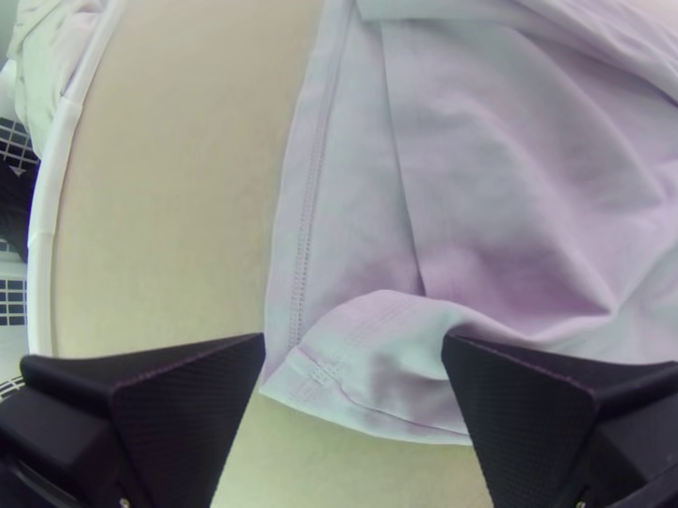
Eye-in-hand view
Input: Say which is more distant from the camera: point 266,448 or point 196,373. Reply in plain English.
Output: Of the two, point 266,448 and point 196,373, the farther is point 266,448.
Input: Find the distance between point 460,31 and the camera. Report lengths in centimetres. Reply in plain English.
Output: Along the camera's viewing axis, point 460,31 is 14.2 cm out.
Input: camera to point 209,242 distance pls
Report lengths in centimetres. Reply in plain English.
Output: The z-distance from the camera to point 209,242 is 15.3 cm.
Input: How far is point 427,388 from me, looking through this camera in centimetres? Reply in plain English.
Output: Along the camera's viewing axis, point 427,388 is 12.4 cm out.
Input: If you stretched a string from point 427,388 straight to point 276,493, how long would it be in centimetres? Reply in plain English.
Output: The distance from point 427,388 to point 276,493 is 10.4 cm.
Input: What's the camera's distance to point 276,493 in centimetres? Reply in plain English.
Output: In this image, the depth of point 276,493 is roughly 13.9 cm.
Input: Check: point 403,82 nearer than 24 cm to camera?
Output: yes
